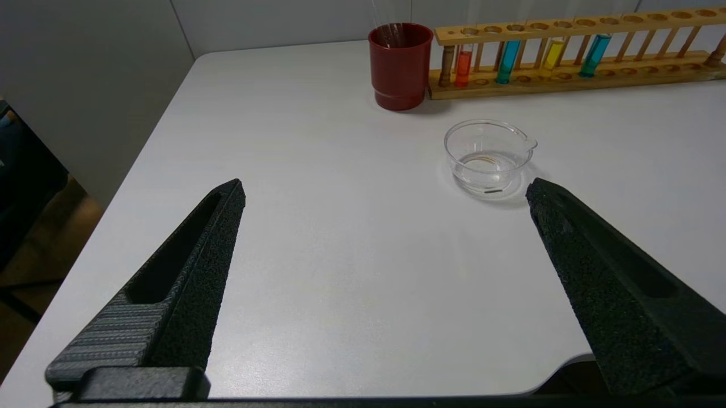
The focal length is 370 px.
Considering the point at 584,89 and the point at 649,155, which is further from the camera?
the point at 584,89

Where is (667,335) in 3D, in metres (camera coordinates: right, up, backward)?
(0.056, -0.024, -0.066)

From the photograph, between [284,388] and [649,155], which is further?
[649,155]

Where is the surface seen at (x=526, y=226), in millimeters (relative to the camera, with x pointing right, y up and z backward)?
(157, -24, -343)

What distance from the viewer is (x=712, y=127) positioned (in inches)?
16.55

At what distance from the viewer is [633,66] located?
504 millimetres

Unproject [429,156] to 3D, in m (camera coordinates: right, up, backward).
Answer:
(0.081, 0.052, -0.420)

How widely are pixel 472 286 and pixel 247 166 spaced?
282mm

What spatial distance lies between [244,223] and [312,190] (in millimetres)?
79

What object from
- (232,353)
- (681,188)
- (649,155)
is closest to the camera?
(232,353)

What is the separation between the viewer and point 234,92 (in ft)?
1.785

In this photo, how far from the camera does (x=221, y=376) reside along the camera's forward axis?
26.9 centimetres

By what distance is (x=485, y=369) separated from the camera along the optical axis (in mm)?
259

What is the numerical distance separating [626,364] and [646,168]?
0.400m

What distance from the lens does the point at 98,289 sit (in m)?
0.329

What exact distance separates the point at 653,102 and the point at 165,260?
58.1cm

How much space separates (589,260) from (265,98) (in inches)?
19.71

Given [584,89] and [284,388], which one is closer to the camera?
[284,388]

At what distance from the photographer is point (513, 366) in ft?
0.848

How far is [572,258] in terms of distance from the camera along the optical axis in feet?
0.316

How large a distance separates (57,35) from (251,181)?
1.895 feet

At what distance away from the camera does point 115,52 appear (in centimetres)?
69.3

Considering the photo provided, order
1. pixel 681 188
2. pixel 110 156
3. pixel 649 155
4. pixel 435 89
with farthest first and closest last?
pixel 110 156
pixel 435 89
pixel 649 155
pixel 681 188
